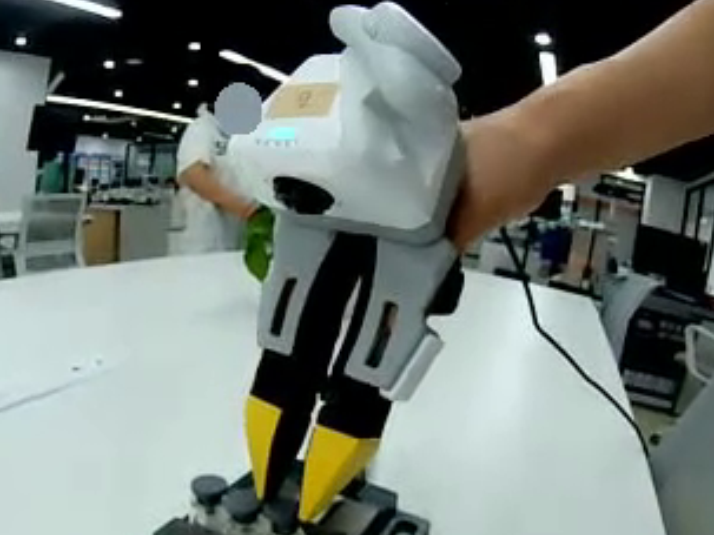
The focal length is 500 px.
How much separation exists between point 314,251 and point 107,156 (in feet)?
22.010

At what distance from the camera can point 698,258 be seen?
290.8 cm

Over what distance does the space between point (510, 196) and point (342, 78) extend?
0.313 feet

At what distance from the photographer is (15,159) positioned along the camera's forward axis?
15.688ft

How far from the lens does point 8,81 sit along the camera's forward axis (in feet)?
14.848

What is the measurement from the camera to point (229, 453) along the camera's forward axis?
1.221 ft

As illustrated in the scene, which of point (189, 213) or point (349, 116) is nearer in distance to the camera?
point (349, 116)

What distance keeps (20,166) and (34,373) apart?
229.38 inches

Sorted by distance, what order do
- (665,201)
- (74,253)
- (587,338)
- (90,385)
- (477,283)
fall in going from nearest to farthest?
(90,385) → (587,338) → (477,283) → (74,253) → (665,201)

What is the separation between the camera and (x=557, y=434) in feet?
1.619

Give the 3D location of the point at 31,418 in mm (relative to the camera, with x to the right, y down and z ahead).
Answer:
(-296, 122, 366)

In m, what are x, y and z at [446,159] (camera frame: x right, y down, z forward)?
(0.032, -0.041, 0.179)

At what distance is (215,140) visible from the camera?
1.768 m

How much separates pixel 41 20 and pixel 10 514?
18.811 ft

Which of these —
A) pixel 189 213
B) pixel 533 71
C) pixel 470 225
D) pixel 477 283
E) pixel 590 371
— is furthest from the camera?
pixel 533 71

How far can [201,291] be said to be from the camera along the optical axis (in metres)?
1.000

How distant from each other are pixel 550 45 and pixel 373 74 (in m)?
4.981

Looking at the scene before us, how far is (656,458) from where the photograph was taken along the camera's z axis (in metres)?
0.434

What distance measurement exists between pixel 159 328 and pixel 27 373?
24.8cm

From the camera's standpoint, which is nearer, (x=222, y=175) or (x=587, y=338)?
(x=587, y=338)

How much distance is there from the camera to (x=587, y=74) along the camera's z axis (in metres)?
0.223

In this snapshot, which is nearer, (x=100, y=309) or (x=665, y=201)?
(x=100, y=309)

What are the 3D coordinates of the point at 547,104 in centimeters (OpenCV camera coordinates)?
(9.1, -8.3, 22.3)
